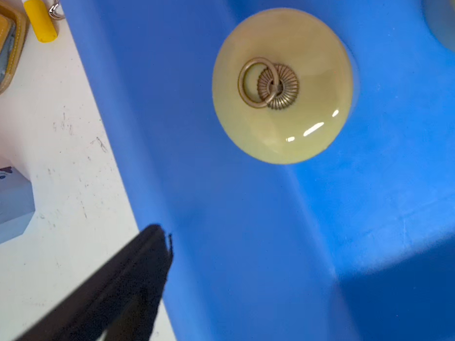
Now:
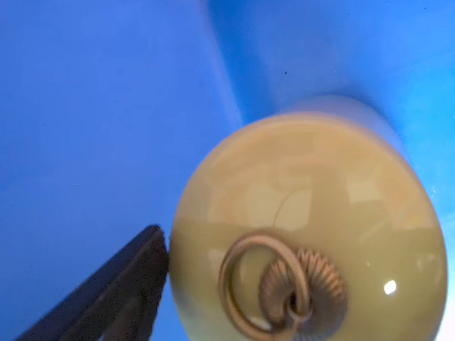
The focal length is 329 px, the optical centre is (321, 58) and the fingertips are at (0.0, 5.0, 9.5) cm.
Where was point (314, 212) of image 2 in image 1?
[283, 48]
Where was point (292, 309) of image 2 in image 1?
[271, 90]
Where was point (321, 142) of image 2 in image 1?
[286, 16]
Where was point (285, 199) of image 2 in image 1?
[269, 43]
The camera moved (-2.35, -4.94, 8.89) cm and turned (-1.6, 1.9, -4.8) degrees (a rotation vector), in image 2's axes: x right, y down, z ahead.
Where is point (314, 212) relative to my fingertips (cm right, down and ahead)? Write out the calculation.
Match in image 1: (283, 48)
Lens distortion: small
Without the rotation = (283, 48) rotated by (1.6, -1.9, 4.8) degrees = (273, 35)
Parallax in y = 35 - 212 = -177 px
Pixels from centre = 35 - 58 = -23 px
Depth = (focal length * move down - pixels from centre * move ahead) / parallax = (329 * (-4.94) - (-23) * 8.89) / (-177) = (-1625.26 - (-204.47)) / (-177) = -1420.79 / (-177) = 8.0 cm
Right of the camera: about -0.2 cm
Down from the camera: about 3.5 cm
From the fingertips = (right, down, depth) - fingertips = (-0.2, 3.5, 8.0) - (0.0, 5.0, 9.5) = (-0.2, -1.5, -1.5) cm
Would closing now pinch that exact spot? no
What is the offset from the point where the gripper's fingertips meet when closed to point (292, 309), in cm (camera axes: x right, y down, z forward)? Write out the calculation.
Match in image 1: (271, 90)
Lens distortion: small
Without the rotation = (271, 90) rotated by (1.6, -1.9, 4.8) degrees = (258, 76)
Parallax in y = 76 - 309 = -233 px
Pixels from centre = 76 - 58 = 18 px
Depth = (focal length * move down - pixels from centre * move ahead) / parallax = (329 * (-4.94) - 18 * 8.89) / (-233) = (-1625.26 - 160.02) / (-233) = -1785.28 / (-233) = 7.7 cm
Right of the camera: about -0.7 cm
Down from the camera: about 5.5 cm
From the fingertips = (right, down, depth) - fingertips = (-0.7, 5.5, 7.7) - (0.0, 5.0, 9.5) = (-0.7, 0.5, -1.8) cm
Would closing now pinch that exact spot? yes
